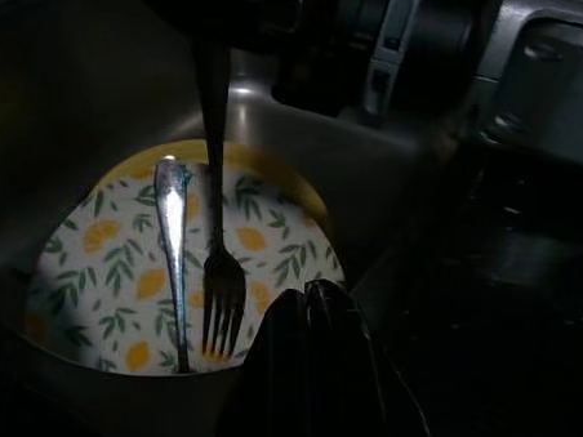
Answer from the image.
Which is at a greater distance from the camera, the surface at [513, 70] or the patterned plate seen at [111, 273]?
The patterned plate seen at [111, 273]
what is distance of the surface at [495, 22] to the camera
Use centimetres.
16.7 cm
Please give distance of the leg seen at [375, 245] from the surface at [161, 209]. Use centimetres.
The camera can't see the leg from here.
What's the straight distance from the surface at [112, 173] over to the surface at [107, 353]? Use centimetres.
10.8 cm
